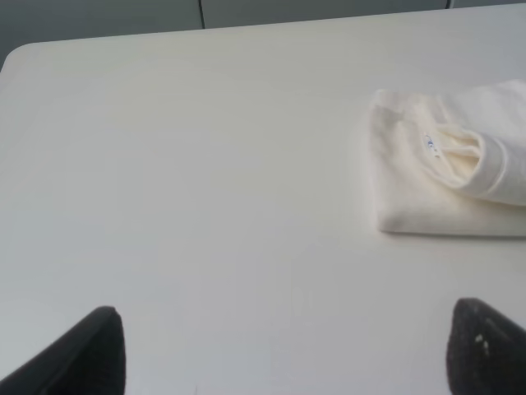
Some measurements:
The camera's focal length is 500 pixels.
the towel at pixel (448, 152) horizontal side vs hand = right
